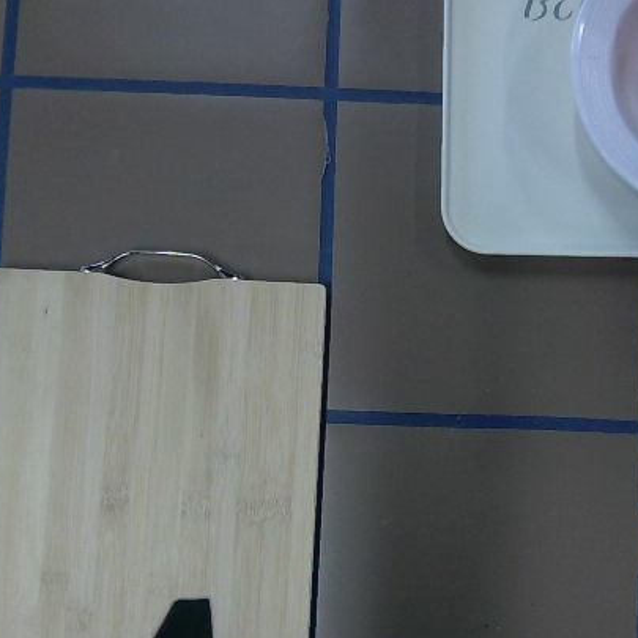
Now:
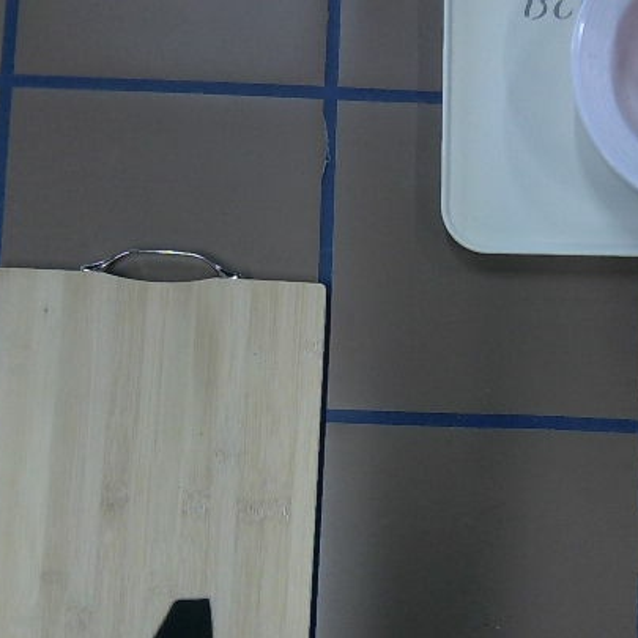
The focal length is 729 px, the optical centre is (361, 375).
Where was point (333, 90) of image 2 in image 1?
[333, 91]
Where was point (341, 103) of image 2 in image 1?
[341, 104]
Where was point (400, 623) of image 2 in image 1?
[400, 623]
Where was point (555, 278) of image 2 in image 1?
[555, 278]
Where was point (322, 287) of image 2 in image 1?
[321, 288]
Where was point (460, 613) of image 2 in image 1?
[460, 614]
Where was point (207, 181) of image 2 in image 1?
[207, 182]
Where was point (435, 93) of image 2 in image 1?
[435, 94]
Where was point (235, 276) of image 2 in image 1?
[235, 277]
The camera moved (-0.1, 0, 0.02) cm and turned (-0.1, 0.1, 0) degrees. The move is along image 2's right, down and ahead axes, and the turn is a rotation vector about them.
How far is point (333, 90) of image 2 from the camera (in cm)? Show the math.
Match in image 1: (333, 91)
Lens distortion: small
With the camera's turn undone = (333, 91) rotated by (0.1, -0.1, 0) degrees = (332, 90)
Shift in x = 332 - 333 = -1 px, too small to triangulate
Estimated depth ≈ 54.0 cm
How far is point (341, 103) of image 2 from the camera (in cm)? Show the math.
Match in image 1: (341, 104)
Lens distortion: small
With the camera's turn undone = (341, 104) rotated by (0.1, -0.1, 0) degrees = (340, 103)
Shift in x = 340 - 341 = -1 px, too small to triangulate
Estimated depth ≈ 54.0 cm
